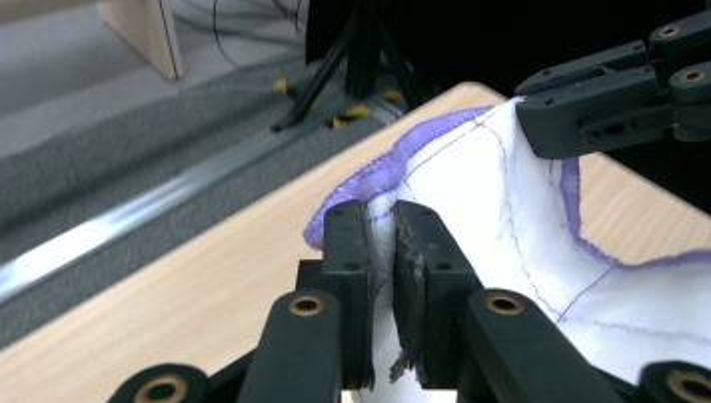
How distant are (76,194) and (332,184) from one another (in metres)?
1.019

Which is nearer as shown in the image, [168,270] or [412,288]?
[412,288]

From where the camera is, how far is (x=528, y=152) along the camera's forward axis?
0.145m

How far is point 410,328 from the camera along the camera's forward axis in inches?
3.26

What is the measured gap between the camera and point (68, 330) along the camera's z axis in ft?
0.980

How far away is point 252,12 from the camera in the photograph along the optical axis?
6.132 feet

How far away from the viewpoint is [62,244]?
103.1 centimetres

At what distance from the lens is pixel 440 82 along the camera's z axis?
1.370 metres

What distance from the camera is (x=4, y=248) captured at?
39.66 inches

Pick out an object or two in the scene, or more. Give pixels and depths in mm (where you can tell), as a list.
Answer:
- silver metal rail (100, 240): 1053 mm
- purple hem (360, 178)

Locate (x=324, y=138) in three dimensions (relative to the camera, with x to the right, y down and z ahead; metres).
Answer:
(-0.101, -0.203, 1.402)

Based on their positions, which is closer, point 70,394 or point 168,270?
point 70,394

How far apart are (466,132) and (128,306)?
0.292m

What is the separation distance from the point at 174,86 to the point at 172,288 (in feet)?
4.364

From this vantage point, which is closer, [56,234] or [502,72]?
[56,234]

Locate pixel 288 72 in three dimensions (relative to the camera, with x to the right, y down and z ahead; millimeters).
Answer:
(-249, -478, 1606)

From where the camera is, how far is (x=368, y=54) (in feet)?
4.562

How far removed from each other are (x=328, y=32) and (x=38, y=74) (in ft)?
3.277
